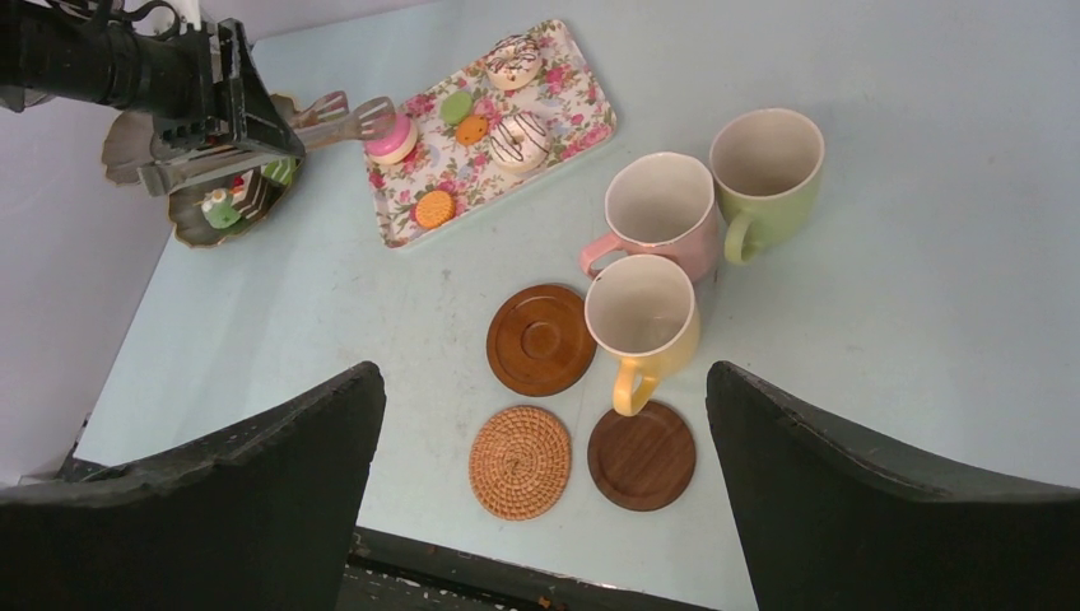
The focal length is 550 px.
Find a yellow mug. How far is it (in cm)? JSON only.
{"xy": [642, 318], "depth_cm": 46.5}
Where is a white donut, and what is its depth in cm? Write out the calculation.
Location: (511, 63)
Endpoints: (488, 75), (539, 49)
Size in pixels = √((539 - 488)² + (75 - 49)²) = 57 px
Physical size ≈ 6.7 cm
Distance = focal length × physical size / size in pixels = 550 × 6.7 / 57 = 64.6 cm
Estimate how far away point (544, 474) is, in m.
0.48
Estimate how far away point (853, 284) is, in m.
0.45
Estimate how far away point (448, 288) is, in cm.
59.2
